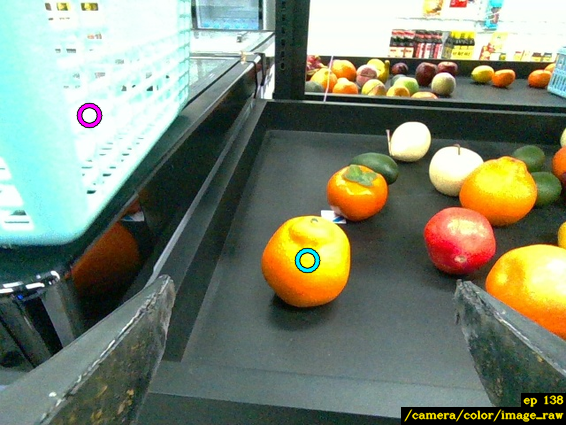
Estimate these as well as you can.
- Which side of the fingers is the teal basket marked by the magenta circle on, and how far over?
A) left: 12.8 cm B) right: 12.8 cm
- A)
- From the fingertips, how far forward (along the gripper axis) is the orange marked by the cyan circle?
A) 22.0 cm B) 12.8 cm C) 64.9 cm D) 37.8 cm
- A)
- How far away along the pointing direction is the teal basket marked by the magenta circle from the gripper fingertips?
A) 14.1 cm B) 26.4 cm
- A)
